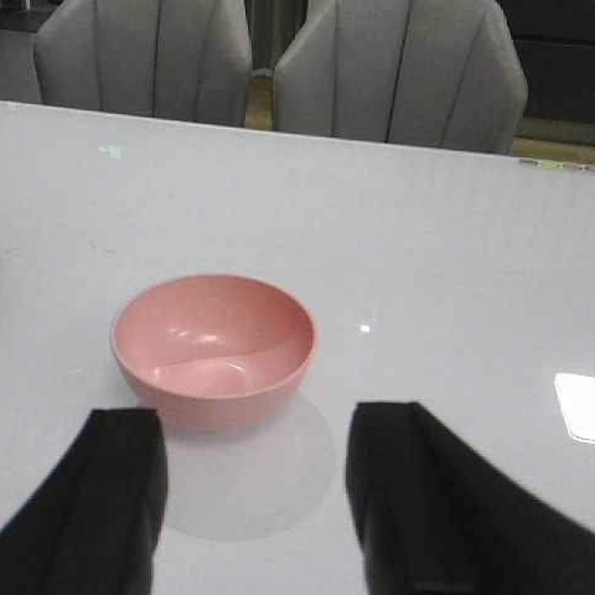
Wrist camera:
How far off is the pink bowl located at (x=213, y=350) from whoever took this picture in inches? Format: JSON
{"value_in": 17.8}
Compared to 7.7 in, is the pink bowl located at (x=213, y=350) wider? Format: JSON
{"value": false}
